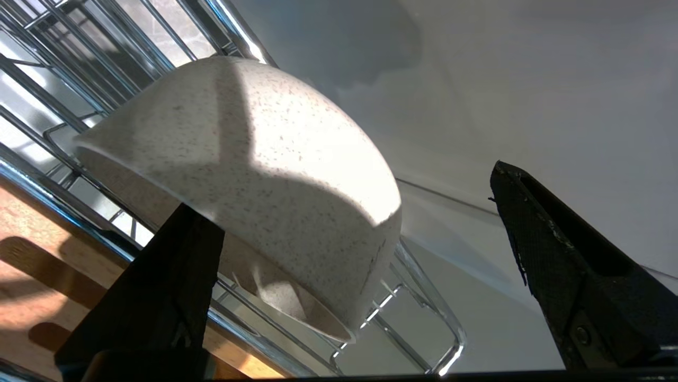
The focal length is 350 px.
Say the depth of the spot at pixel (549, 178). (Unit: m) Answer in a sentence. The camera is separated from the spot at pixel (549, 178) by 0.208 m.
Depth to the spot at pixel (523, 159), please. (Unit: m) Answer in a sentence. From the look of it, the spot at pixel (523, 159) is 0.212 m from the camera.
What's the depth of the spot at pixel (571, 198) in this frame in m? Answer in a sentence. The spot at pixel (571, 198) is at a depth of 0.207 m.
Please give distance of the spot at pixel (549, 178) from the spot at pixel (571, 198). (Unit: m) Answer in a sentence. The segment joining the spot at pixel (549, 178) and the spot at pixel (571, 198) has a length of 0.018 m.
